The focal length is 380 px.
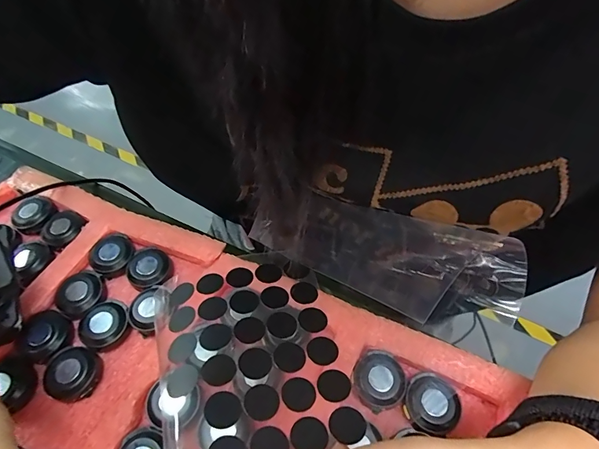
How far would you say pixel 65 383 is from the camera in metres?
0.216

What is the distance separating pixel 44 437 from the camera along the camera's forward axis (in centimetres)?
21.0

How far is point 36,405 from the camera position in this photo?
219 millimetres

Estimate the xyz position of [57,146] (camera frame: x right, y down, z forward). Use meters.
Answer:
(-0.926, -0.300, 1.453)

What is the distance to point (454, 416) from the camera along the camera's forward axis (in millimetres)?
201

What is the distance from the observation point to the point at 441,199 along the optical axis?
188 mm

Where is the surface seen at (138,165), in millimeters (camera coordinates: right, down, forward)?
(-590, -215, 1391)

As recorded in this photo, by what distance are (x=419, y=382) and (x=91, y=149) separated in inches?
61.01

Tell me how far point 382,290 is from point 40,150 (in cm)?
158.8

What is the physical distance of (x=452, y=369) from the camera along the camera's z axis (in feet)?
0.707

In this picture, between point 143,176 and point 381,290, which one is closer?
point 381,290

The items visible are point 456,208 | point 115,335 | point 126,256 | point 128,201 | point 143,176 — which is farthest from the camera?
point 143,176

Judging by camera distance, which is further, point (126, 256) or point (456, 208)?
point (126, 256)

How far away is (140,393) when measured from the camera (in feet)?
0.697

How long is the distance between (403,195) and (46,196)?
0.876 feet

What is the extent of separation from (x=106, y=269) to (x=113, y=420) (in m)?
0.098

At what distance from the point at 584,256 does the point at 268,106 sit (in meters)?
0.180

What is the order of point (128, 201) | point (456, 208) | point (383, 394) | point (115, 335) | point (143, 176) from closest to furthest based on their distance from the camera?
point (456, 208), point (383, 394), point (115, 335), point (128, 201), point (143, 176)

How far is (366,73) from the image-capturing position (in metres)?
0.153

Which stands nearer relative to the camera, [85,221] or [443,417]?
[443,417]

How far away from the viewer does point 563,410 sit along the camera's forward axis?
129 millimetres

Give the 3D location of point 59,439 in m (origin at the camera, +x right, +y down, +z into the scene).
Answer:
(-0.132, 0.119, 0.210)

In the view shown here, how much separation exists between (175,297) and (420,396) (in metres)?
0.141
